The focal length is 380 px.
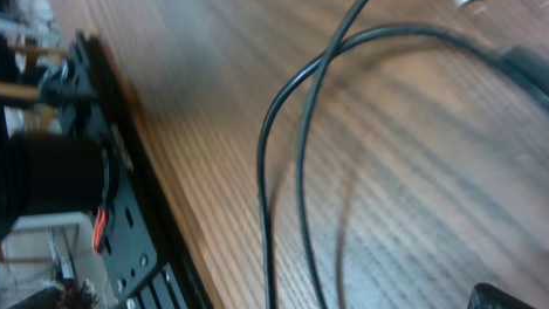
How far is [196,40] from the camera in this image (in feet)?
0.913

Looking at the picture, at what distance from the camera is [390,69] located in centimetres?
18.1

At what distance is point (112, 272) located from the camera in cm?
29.0

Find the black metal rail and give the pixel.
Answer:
[145,293]

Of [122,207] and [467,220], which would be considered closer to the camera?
[467,220]

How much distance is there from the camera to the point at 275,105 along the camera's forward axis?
0.219m

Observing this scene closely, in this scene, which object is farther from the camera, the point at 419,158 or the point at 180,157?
the point at 180,157

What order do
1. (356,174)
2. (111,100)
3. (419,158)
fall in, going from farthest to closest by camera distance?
1. (111,100)
2. (356,174)
3. (419,158)

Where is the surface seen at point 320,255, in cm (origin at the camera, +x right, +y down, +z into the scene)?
(2.5, 5.5, 20.4)

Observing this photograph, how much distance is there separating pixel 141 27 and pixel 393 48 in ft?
0.765

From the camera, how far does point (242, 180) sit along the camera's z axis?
0.796ft

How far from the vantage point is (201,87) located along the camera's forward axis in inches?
10.74

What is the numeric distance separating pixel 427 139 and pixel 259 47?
4.72 inches

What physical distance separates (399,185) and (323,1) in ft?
0.352

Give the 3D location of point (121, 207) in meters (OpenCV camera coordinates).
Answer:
(-0.114, 0.040, 0.284)

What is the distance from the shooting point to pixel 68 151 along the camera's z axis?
27.0 centimetres

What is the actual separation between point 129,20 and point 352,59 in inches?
9.25

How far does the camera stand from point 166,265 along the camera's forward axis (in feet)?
0.862
